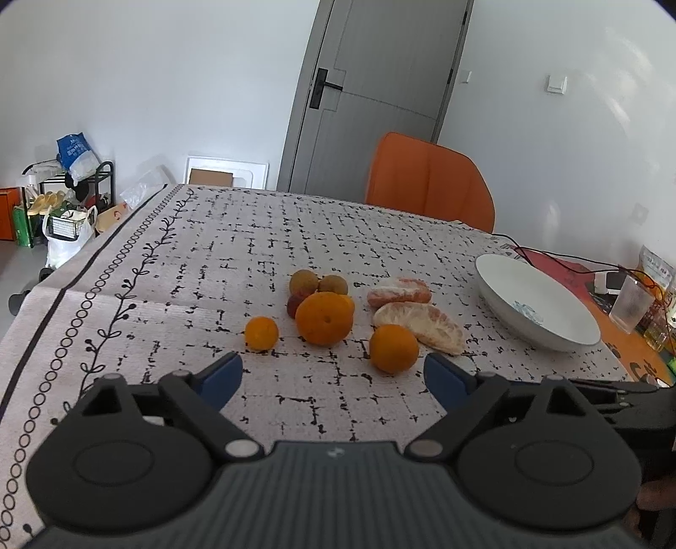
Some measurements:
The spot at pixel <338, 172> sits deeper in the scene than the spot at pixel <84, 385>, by 160 cm.
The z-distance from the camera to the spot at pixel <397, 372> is 23 cm.
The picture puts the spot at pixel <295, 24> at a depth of 123 cm.
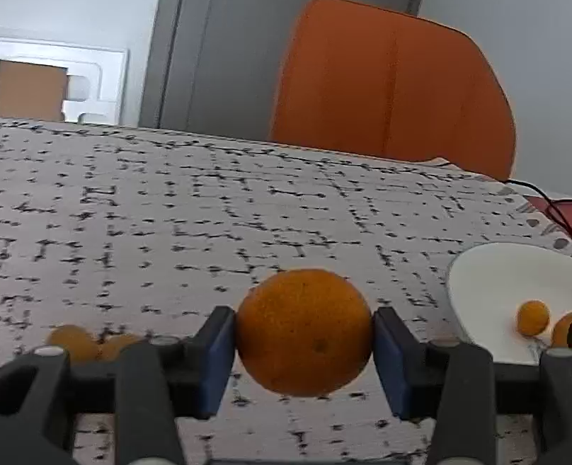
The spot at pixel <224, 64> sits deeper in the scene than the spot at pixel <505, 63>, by 38 cm.
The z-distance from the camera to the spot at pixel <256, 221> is 40 cm.
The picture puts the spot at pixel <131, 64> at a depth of 160 cm.
